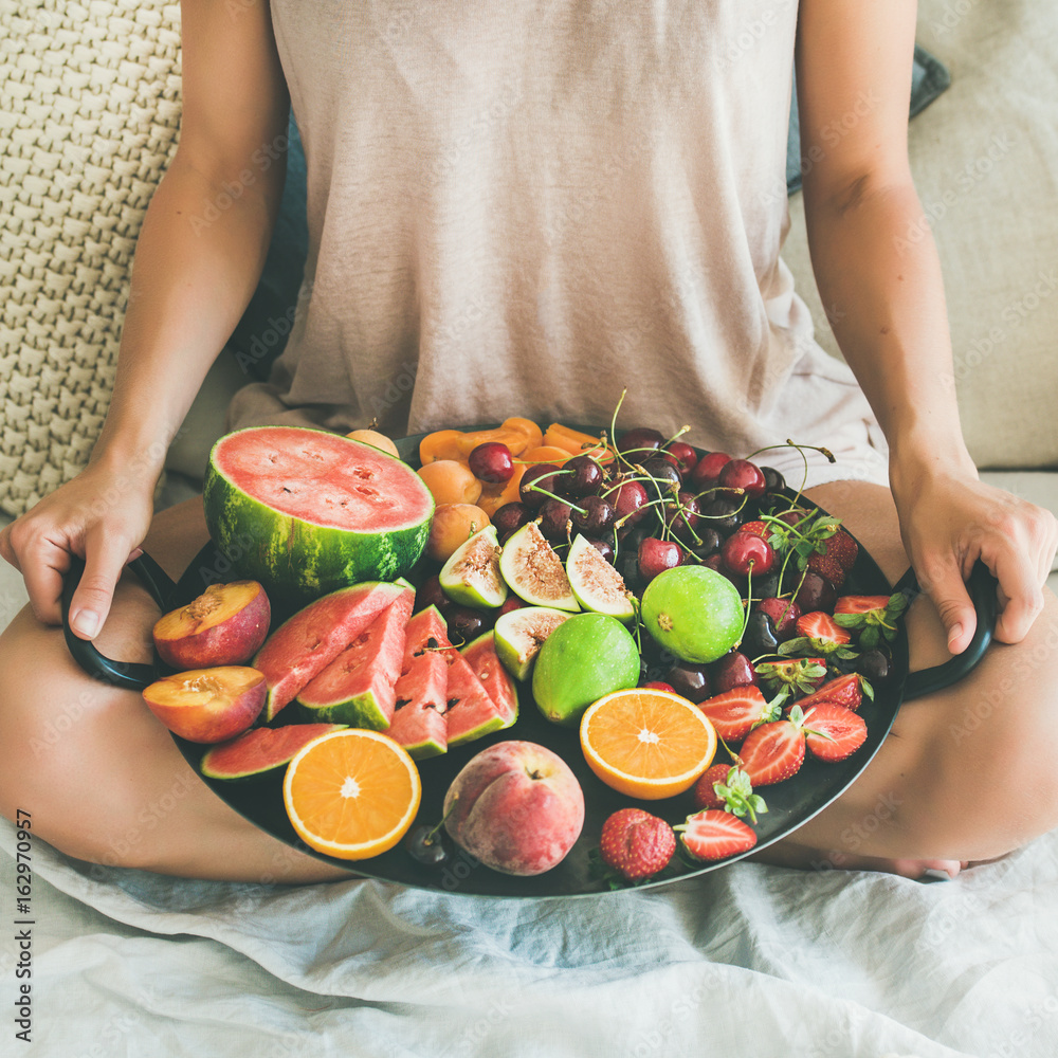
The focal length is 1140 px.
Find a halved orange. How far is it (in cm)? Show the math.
Pixel: (351, 794)
Edge pixels: (283, 801), (421, 786)
Size in the image = √((421 - 283)² + (801 - 786)²) = 139 px
True size ≈ 7.1 cm
Depth = focal length × true size / size in the image = 1140 × 7.1 / 139 = 58.2 cm
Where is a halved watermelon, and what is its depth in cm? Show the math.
Pixel: (313, 509)
Edge pixels: (203, 488), (427, 532)
Size in the image = √((427 - 203)² + (532 - 488)²) = 228 px
True size ≈ 14.0 cm
Depth = focal length × true size / size in the image = 1140 × 14.0 / 228 = 70.0 cm
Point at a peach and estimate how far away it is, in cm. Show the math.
Pixel: (515, 808)
Edge pixels: (447, 794), (583, 823)
Size in the image = √((583 - 447)² + (823 - 794)²) = 139 px
True size ≈ 7.0 cm
Depth = focal length × true size / size in the image = 1140 × 7.0 / 139 = 57.4 cm
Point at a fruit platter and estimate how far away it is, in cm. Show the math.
Pixel: (521, 651)
Edge pixels: (70, 632), (965, 670)
Size in the image = √((965 - 70)² + (670 - 632)²) = 896 px
True size ≈ 51.8 cm
Depth = focal length × true size / size in the image = 1140 × 51.8 / 896 = 65.9 cm
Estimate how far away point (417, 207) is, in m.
0.86
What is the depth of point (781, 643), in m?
0.69
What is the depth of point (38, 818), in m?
0.69
